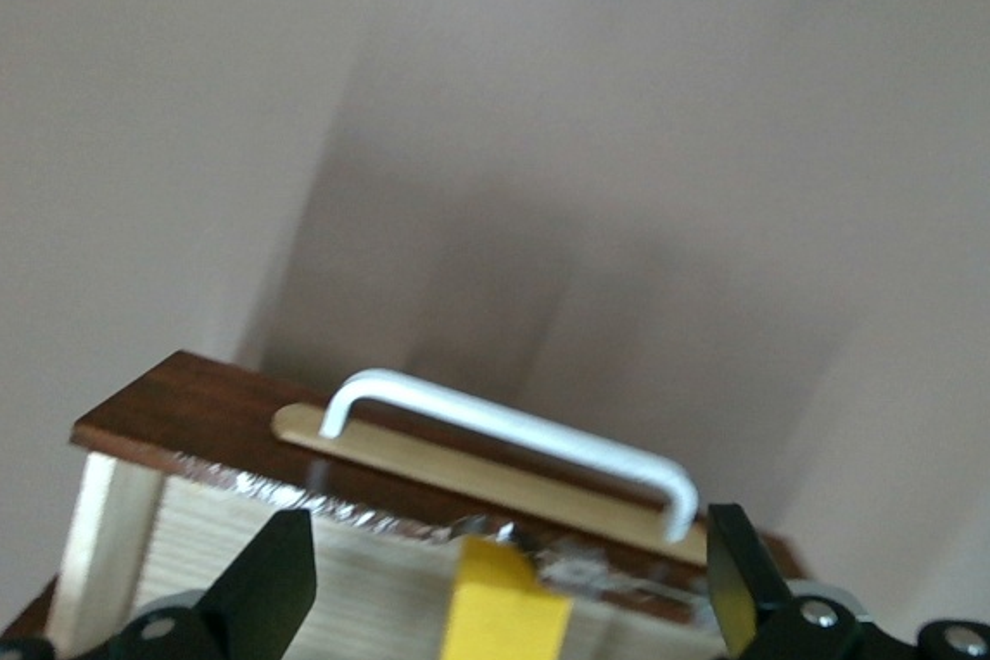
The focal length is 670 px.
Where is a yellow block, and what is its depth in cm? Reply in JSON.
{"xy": [507, 624], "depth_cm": 27.8}
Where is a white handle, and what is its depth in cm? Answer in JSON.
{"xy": [491, 418], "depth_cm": 27.7}
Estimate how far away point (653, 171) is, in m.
0.400
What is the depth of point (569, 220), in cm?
40.6
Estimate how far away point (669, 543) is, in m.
0.293
